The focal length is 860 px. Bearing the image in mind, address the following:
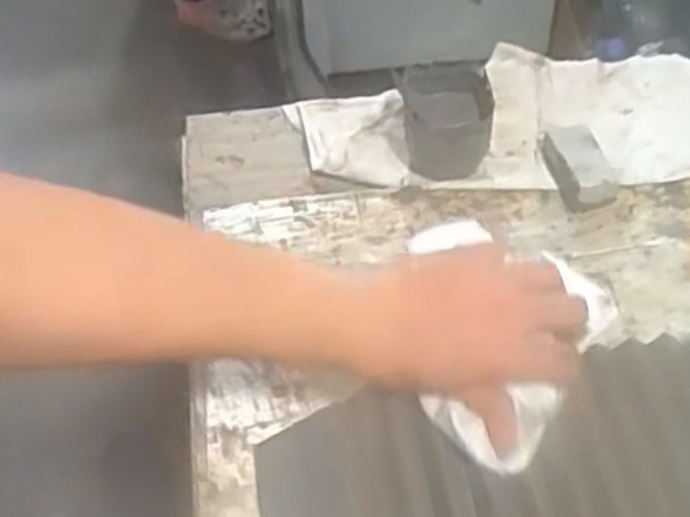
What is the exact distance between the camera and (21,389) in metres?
1.72

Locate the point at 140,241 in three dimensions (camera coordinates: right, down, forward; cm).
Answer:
(-8.1, -0.5, 36.3)

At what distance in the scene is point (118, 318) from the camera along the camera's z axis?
0.35 meters

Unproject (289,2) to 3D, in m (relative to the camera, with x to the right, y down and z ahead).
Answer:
(-0.081, -0.397, 1.470)

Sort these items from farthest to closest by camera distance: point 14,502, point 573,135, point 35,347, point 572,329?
1. point 14,502
2. point 573,135
3. point 572,329
4. point 35,347

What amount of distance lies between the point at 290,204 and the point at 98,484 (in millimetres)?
1190

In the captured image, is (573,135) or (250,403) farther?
(573,135)

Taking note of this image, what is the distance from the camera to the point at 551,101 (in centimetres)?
72.4

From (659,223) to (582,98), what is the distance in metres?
0.15

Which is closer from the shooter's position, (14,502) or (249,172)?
(249,172)

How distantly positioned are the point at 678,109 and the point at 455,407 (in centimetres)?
37.5

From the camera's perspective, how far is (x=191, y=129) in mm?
737

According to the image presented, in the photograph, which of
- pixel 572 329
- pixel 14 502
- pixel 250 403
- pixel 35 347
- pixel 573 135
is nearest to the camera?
pixel 35 347

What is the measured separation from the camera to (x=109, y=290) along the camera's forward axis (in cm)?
34.9

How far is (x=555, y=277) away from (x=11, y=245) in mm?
252

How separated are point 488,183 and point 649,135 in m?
0.14

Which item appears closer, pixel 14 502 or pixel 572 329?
pixel 572 329

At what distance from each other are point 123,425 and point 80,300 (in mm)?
1409

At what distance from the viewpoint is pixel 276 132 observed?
724mm

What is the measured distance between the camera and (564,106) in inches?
28.52

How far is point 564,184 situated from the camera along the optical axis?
643mm

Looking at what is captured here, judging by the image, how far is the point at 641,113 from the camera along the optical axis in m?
0.70

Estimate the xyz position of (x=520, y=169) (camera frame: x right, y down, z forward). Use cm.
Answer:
(13.5, -6.6, 66.3)
